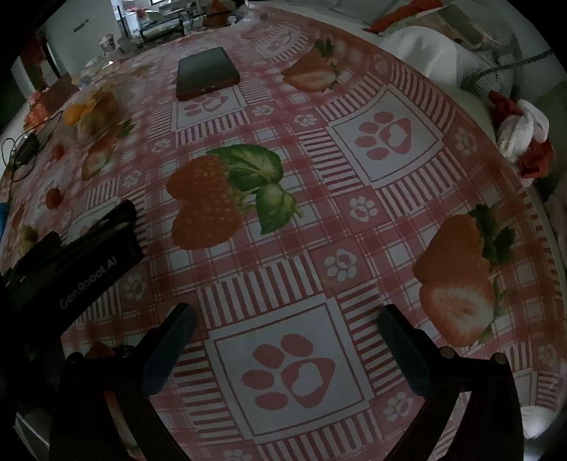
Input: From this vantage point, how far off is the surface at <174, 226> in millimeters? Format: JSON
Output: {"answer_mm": 129}
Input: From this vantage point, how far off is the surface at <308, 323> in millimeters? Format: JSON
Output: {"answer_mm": 109}
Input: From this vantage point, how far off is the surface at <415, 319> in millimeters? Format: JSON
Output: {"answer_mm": 107}
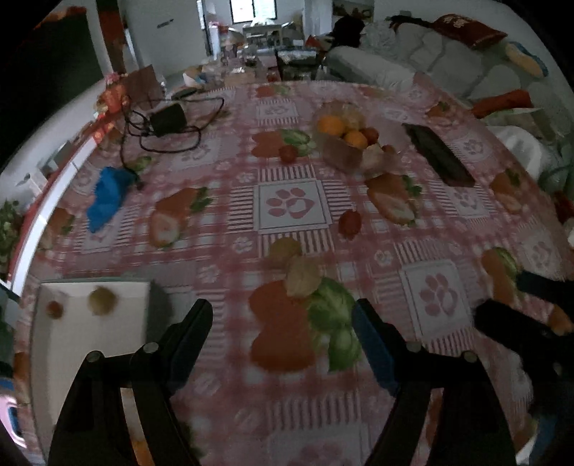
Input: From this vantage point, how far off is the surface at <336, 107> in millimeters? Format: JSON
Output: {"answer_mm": 251}
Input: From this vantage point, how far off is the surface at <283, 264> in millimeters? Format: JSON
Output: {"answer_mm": 173}
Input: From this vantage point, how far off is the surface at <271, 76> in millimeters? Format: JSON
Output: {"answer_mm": 701}
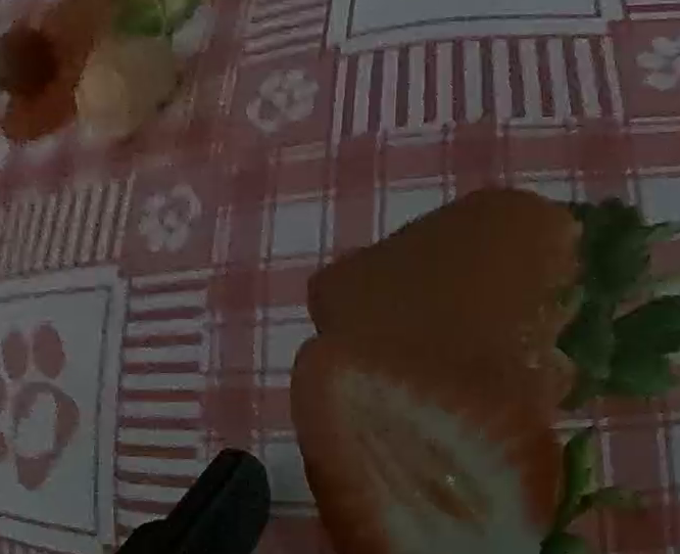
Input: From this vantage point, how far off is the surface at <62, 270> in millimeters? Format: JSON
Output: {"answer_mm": 166}
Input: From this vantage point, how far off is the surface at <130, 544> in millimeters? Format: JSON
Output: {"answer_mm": 86}
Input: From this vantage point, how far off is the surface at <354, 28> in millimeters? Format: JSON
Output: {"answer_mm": 156}
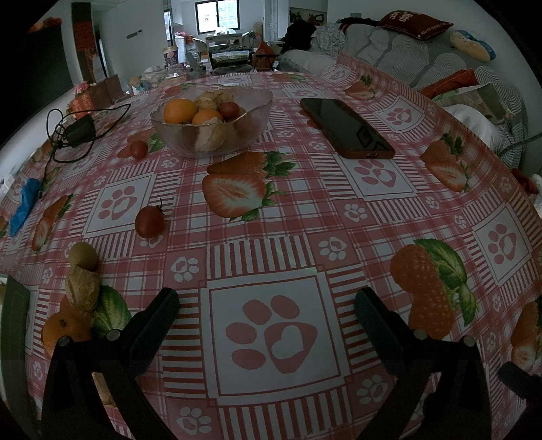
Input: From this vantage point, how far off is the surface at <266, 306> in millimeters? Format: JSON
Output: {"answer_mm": 109}
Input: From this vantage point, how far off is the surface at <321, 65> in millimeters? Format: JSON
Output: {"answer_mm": 1180}
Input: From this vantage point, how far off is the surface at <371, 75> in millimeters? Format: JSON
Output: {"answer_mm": 286}
